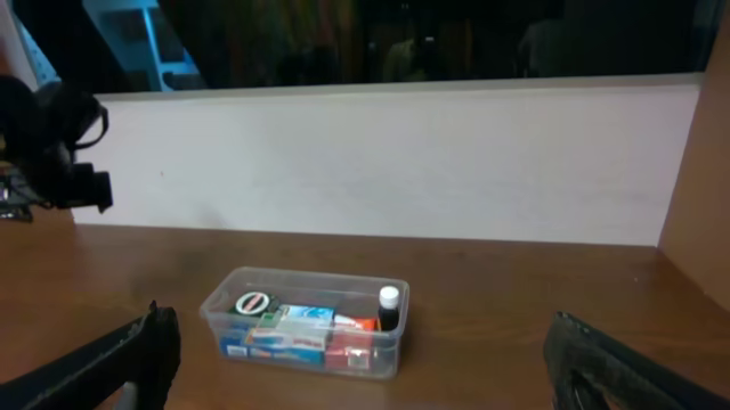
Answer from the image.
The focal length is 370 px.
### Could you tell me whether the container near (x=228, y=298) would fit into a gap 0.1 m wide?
no

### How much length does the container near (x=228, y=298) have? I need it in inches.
About 12.3 in.

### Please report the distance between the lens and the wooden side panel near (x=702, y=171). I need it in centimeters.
Depth: 70.7 cm.

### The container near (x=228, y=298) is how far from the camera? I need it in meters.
Around 0.655 m.

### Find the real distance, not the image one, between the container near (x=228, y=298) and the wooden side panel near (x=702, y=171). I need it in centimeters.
Looks like 92.4 cm.

